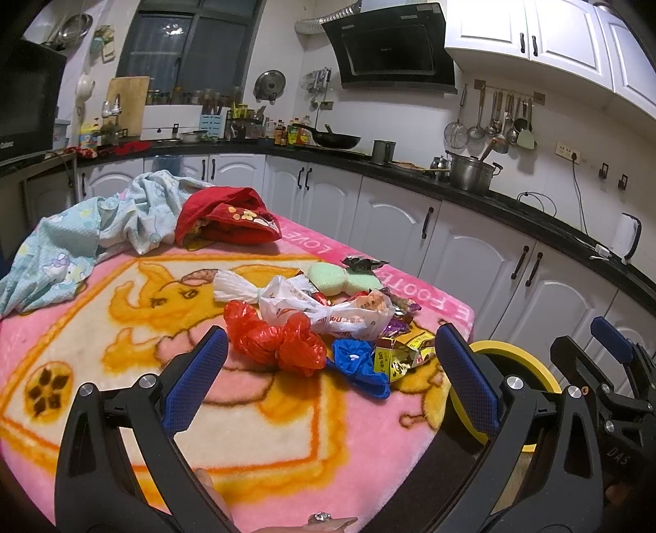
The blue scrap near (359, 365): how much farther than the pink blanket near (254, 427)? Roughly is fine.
6 cm farther.

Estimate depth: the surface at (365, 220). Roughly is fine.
Around 114 cm.

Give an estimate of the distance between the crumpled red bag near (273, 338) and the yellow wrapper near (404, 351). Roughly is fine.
Roughly 15 cm in a straight line.

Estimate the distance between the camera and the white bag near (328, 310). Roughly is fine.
Looks like 30 cm.

